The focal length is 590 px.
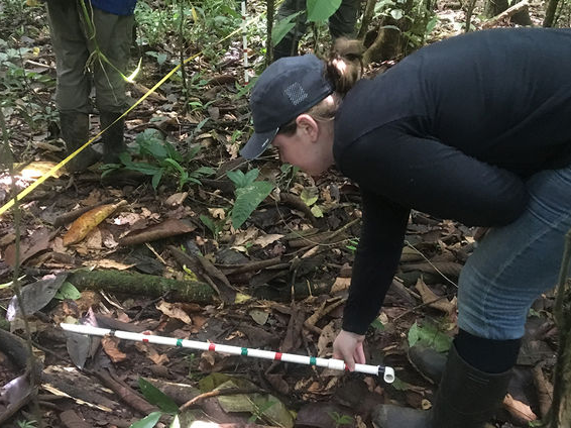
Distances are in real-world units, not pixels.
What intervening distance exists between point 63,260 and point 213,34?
11.1ft

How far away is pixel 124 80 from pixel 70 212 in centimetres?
91

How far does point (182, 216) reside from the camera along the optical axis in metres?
3.44

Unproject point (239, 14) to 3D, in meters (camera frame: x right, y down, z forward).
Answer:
(-0.45, -1.95, 5.76)

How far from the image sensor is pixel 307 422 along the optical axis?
7.60ft

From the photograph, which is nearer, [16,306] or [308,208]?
[16,306]

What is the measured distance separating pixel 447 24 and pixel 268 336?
4.55 meters

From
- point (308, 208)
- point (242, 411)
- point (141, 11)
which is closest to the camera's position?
point (242, 411)

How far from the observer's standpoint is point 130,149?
394 cm

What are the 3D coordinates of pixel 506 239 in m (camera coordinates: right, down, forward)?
(0.65, 0.08, 1.78)

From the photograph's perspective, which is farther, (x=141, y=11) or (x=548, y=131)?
(x=141, y=11)

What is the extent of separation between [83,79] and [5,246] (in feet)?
3.87

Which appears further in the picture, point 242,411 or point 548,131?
point 242,411

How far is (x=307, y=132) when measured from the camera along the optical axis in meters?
1.80

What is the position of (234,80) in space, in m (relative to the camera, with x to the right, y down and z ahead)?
(-0.44, -1.16, 5.10)

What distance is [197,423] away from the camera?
224 centimetres

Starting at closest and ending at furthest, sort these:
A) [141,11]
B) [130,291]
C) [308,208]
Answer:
[130,291], [308,208], [141,11]

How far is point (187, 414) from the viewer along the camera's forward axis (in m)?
2.29

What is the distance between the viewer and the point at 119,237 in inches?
128

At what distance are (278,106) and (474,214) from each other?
64 centimetres

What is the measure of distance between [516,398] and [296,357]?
923mm

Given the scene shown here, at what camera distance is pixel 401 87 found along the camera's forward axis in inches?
63.8

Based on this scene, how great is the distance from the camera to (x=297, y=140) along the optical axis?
6.01ft
